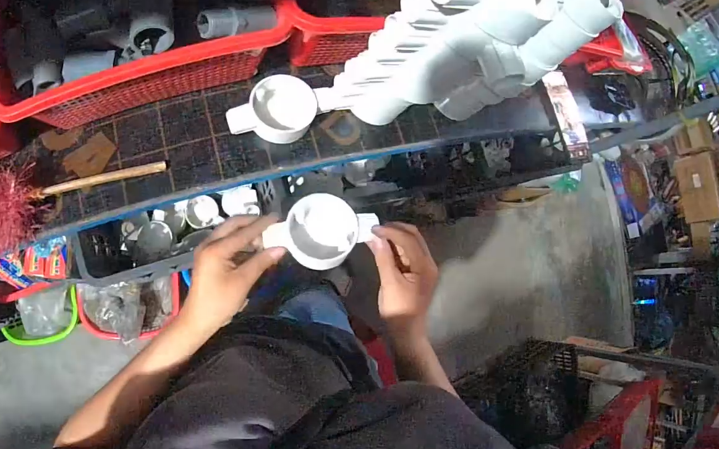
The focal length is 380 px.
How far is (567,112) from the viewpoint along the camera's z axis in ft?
1.702

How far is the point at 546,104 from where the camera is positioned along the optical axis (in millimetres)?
513

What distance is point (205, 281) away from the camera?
303mm

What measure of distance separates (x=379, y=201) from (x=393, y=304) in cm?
49.1

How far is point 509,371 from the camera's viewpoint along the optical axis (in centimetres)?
123.1

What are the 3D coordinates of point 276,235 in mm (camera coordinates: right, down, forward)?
(-75, 10, 340)

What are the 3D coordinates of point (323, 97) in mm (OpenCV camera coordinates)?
(-32, -131, 377)

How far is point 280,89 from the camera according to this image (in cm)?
37.5

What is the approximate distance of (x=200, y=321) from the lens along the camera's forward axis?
30.1 centimetres

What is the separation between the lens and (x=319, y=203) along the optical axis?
36.2 centimetres

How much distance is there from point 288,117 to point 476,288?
1.278 meters

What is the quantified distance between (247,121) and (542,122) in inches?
16.49

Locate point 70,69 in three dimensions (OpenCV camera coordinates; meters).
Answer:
(-0.225, -0.139, 0.227)

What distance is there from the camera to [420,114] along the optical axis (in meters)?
0.440

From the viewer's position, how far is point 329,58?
14.61 inches
